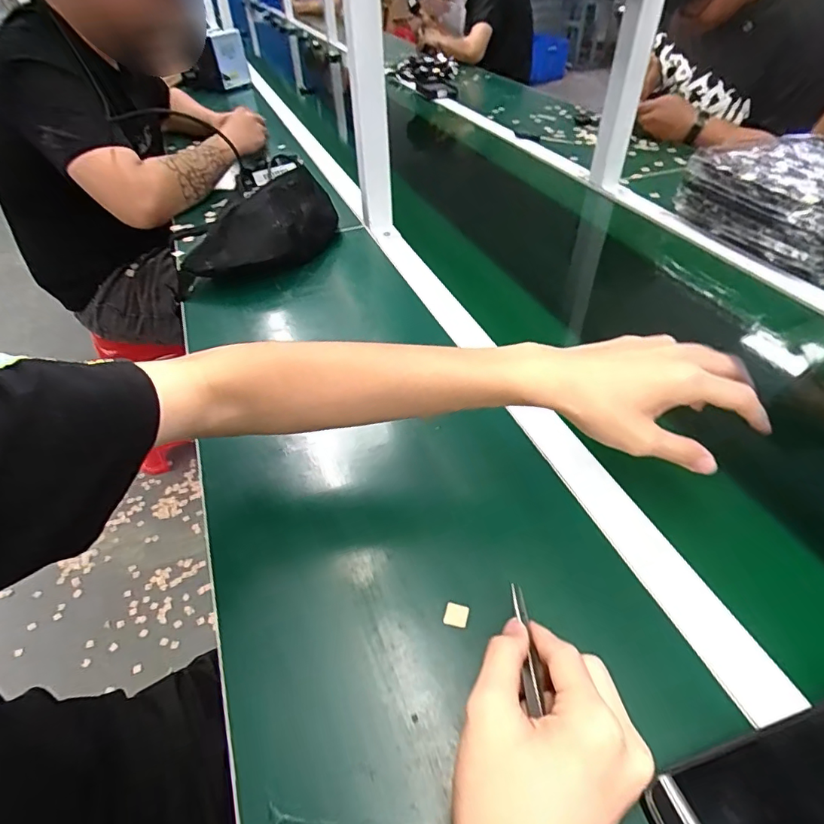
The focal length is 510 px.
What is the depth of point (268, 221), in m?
0.70
